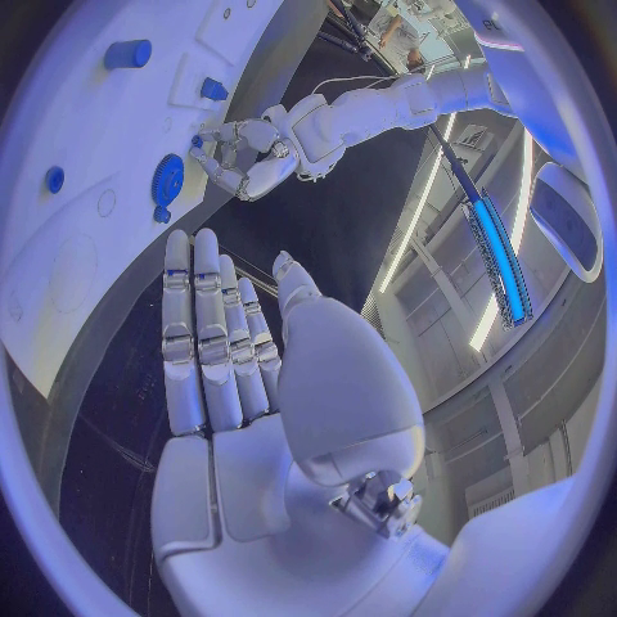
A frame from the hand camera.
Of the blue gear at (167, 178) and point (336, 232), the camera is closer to the blue gear at (167, 178).
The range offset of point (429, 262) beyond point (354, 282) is 93 centimeters.
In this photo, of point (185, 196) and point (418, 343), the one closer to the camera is point (185, 196).
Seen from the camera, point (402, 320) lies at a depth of 240 centimeters.
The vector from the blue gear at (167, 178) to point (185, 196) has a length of 10 centimeters.
